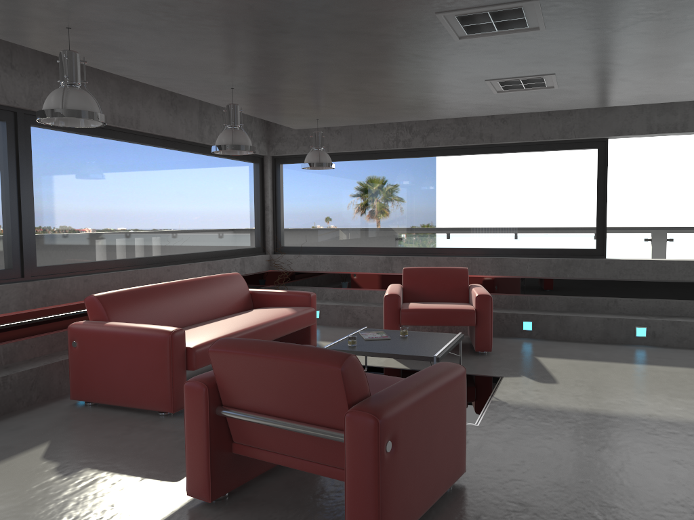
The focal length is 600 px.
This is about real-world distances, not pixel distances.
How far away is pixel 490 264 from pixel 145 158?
177 inches

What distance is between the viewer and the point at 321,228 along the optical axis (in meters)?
9.00

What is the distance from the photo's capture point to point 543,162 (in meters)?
7.78

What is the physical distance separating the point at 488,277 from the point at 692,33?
4464 millimetres

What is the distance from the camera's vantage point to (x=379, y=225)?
28.4ft

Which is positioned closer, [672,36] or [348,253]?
[672,36]

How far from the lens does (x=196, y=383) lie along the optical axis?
3.06 m

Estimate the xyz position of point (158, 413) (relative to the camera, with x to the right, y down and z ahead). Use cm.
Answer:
(-144, 117, 460)

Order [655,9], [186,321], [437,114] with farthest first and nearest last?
[437,114] → [186,321] → [655,9]

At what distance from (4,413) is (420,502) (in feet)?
11.4

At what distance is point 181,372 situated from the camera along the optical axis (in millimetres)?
4559

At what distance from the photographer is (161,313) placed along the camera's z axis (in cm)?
549

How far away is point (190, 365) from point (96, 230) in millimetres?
2268

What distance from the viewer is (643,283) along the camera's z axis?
7268 millimetres

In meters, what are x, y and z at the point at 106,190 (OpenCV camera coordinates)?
(-2.49, -0.72, 6.21)

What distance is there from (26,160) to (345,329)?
440 cm

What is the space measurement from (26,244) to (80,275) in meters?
0.67

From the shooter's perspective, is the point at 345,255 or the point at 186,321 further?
the point at 345,255

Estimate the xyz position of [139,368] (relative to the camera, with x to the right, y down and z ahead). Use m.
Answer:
(-1.57, 0.83, 4.56)

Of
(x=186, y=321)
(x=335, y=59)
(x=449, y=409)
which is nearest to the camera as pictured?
(x=449, y=409)

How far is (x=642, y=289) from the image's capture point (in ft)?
23.9

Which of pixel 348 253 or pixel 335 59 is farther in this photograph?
pixel 348 253

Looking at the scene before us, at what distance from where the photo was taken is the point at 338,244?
8918mm
